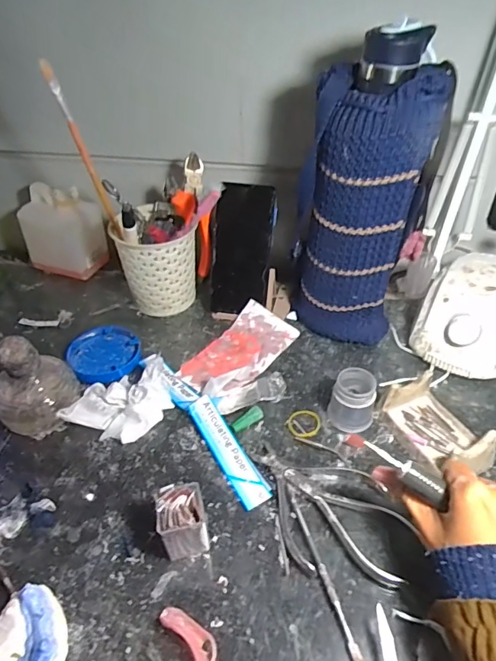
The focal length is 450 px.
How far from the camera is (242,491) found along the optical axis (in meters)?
0.40

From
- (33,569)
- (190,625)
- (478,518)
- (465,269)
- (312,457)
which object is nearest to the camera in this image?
(478,518)

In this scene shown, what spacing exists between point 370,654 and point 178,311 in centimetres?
40.6

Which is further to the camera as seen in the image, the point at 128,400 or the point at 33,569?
the point at 128,400

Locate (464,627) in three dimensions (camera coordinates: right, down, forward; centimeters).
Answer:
(12.3, 16.9, 25.6)

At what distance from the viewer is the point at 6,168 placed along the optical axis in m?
0.70

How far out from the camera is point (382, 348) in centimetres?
53.1

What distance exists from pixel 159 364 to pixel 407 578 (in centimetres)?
29.5

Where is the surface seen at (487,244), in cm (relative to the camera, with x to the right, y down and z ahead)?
(31.2, -11.2, 58.7)

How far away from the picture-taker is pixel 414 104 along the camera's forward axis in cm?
36.4

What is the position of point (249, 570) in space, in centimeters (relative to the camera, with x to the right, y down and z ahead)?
(0.1, 18.5, 34.7)

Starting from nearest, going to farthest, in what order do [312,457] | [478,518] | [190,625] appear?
[478,518] → [190,625] → [312,457]

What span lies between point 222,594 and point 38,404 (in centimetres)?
23.7

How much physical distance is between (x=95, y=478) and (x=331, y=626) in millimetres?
228

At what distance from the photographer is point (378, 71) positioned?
375mm

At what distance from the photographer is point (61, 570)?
1.141ft

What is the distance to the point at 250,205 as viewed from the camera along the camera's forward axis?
528 millimetres

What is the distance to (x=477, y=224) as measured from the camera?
0.58 metres

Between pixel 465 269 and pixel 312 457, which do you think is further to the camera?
pixel 465 269

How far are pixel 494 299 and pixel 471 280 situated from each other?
0.109 feet

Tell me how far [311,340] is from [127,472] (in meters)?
0.26

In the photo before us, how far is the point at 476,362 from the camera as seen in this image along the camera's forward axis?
47.4 centimetres

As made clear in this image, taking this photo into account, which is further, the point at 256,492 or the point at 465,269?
the point at 465,269
